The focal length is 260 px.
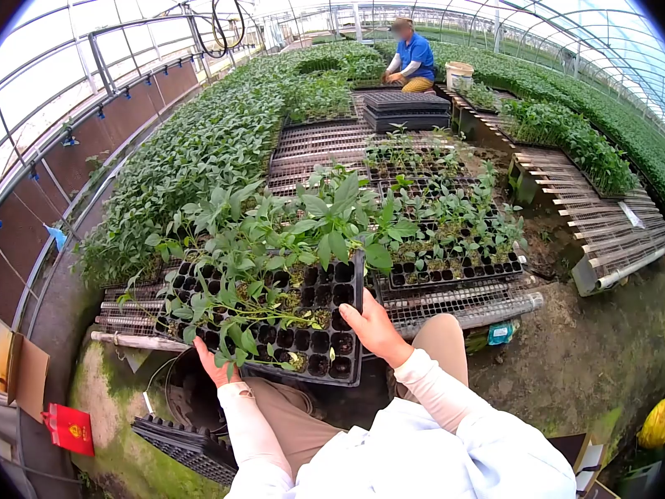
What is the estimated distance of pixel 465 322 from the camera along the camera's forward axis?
72.3 centimetres

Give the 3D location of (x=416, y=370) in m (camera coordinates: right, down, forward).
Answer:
(0.127, 0.183, 0.343)

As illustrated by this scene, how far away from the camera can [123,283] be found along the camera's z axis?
1012mm

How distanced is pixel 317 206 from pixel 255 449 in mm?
437

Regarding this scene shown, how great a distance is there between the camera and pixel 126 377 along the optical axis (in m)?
1.012

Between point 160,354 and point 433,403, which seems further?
point 160,354

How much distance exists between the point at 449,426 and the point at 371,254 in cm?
31.8

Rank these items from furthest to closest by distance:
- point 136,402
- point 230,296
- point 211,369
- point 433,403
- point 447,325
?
point 136,402 > point 447,325 > point 211,369 > point 230,296 > point 433,403

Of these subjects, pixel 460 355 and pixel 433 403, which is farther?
pixel 460 355

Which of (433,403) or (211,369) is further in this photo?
(211,369)

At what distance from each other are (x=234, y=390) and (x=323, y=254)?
0.350 metres

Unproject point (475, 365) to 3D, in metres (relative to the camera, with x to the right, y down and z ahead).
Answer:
(0.603, 0.486, 0.878)

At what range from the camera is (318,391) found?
0.893 meters

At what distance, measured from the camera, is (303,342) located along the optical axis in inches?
18.66

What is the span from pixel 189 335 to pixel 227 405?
0.562ft

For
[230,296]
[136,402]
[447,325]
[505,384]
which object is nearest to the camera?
[230,296]

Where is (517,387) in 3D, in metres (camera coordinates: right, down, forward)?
(0.806, 0.596, 0.769)

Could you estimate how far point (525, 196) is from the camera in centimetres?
150.3

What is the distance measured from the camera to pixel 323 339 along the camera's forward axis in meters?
0.441

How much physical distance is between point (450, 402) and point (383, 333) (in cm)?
15.9

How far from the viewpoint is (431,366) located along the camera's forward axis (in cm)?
35.0

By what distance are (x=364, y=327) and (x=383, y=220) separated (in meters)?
0.327

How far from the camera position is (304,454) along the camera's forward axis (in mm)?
396
